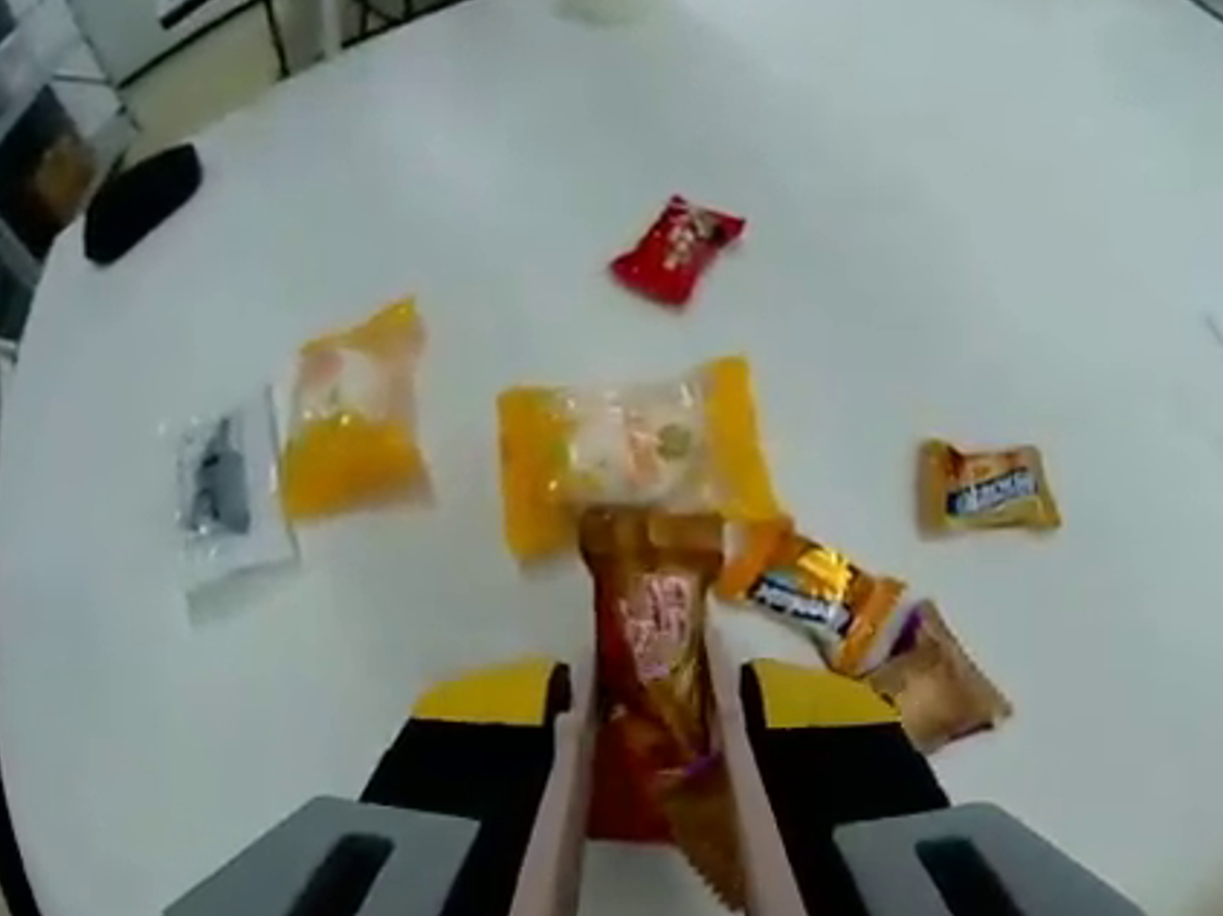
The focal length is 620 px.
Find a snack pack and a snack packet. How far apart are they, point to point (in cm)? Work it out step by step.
Snack pack: pixel (983, 488), depth ≈ 15.2 cm
Snack packet: pixel (668, 444), depth ≈ 15.5 cm
Offset across the image ≈ 8.9 cm
Depth offset = 15.5 - 15.2 = 0.3 cm
Total distance = sqrt(offset across the image^2 + depth offset^2) = sqrt(8.9^2 + 0.3^2) = 8.9 cm
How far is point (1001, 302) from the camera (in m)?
0.194
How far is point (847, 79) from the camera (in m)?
0.275
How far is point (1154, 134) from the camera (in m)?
0.254
